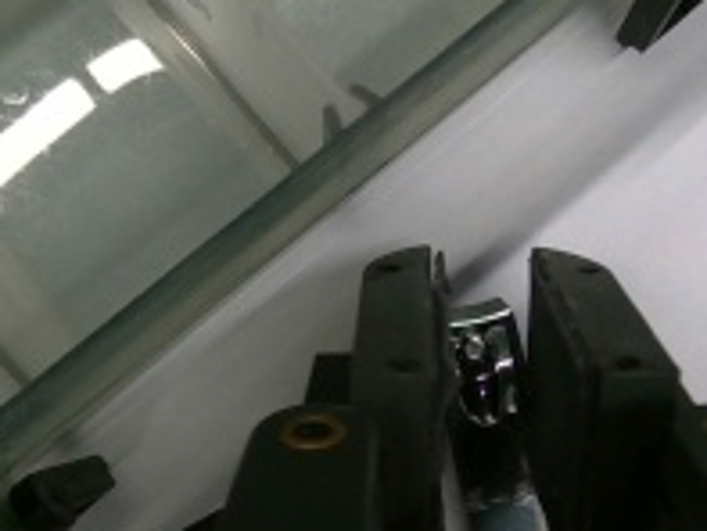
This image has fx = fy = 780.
Tell me if pixel 19,425 is nearer to the camera than 3 cm.
(A) No
(B) Yes
(A)
What distance is pixel 274,439 from the camera at?
(A) 3.5 cm
(B) 7.0 cm
(B)
If I'm looking through this camera, how far away is pixel 34,435?
(A) 13.2 cm
(B) 24.7 cm
(C) 7.0 cm
(C)
